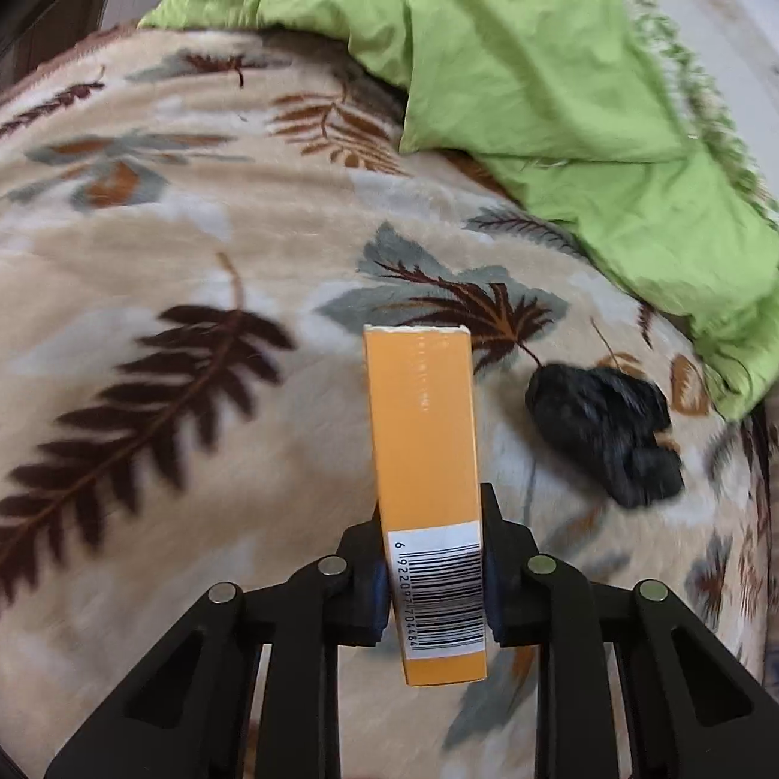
Q1. Horizontally, relative to the crumpled black plastic bag located at (607, 432), is the orange carton located at (424, 474) left or right in the picture?
(1) left
(2) right
A1. (1) left

Q2. Camera-relative depth: does the orange carton located at (424, 474) move closer or farther to get to the crumpled black plastic bag located at (607, 432)?
(1) farther
(2) closer
A2. (1) farther

Q3. Would a finger opening of 5 cm be too small for the orange carton located at (424, 474)?
(1) No
(2) Yes
A3. (1) No

